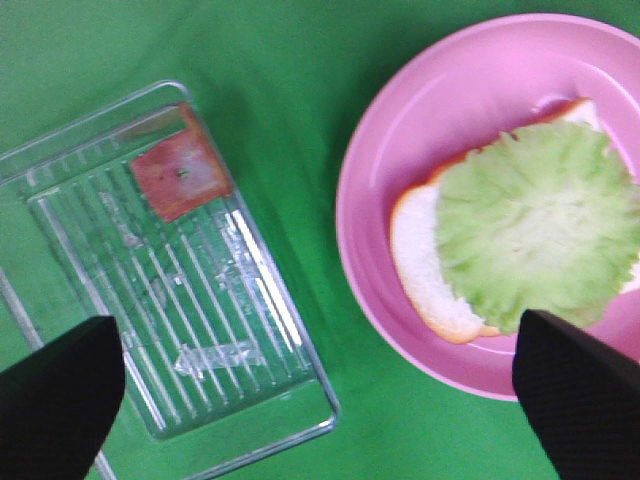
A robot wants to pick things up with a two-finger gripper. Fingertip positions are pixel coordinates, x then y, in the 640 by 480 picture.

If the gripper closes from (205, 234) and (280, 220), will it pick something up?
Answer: No

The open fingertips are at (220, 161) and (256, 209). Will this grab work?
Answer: No

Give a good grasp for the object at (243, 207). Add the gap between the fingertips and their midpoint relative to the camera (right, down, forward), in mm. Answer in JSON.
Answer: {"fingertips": [[214, 197], [259, 182]], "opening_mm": 28, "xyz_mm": [-48, -17, 290]}

